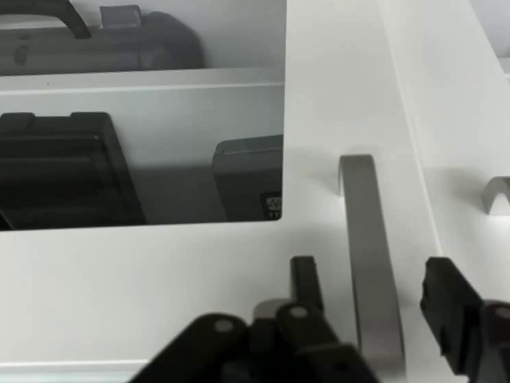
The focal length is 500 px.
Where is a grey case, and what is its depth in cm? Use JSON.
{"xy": [247, 158], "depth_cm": 43.3}
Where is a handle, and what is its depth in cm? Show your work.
Position in the image: (376, 299)
Edge pixels: (351, 278), (392, 273)
Apparent size = √((392 − 351)² + (278 − 273)²) = 41 px
Physical size ≈ 1.4 cm
Distance = focal length × physical size ÷ apparent size = 500 × 1.4 ÷ 41 = 17.1 cm
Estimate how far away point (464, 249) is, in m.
0.221
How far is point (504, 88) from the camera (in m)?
0.298
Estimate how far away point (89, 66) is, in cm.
52.5
